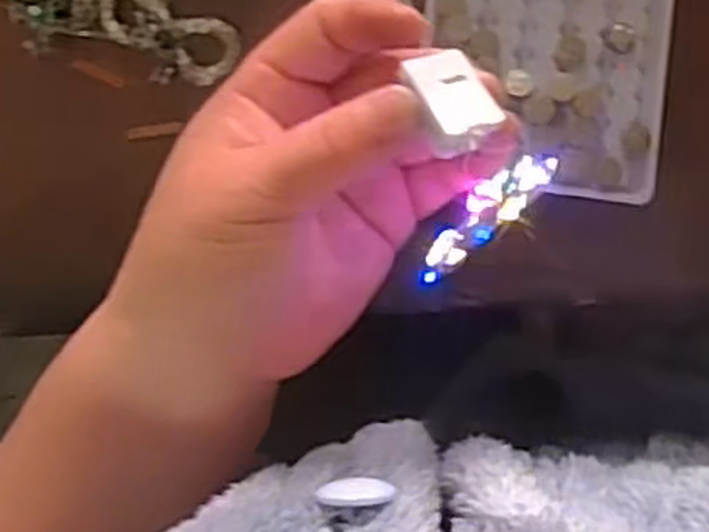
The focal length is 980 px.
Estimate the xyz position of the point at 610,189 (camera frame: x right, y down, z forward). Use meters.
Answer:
(0.098, -0.029, 0.359)

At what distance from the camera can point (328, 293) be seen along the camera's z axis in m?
0.308

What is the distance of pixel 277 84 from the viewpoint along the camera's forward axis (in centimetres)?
30.0

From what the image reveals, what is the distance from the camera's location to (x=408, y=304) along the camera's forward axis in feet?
1.193

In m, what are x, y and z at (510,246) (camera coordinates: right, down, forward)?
(0.061, -0.007, 0.366)

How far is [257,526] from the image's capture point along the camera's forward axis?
0.267 m

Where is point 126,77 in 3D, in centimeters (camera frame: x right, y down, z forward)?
(-8.8, -7.6, 40.5)

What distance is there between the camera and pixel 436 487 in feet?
0.913

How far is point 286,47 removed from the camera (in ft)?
0.985

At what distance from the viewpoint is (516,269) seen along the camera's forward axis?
1.205ft

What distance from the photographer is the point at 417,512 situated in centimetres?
26.6

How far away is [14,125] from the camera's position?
41.0 centimetres
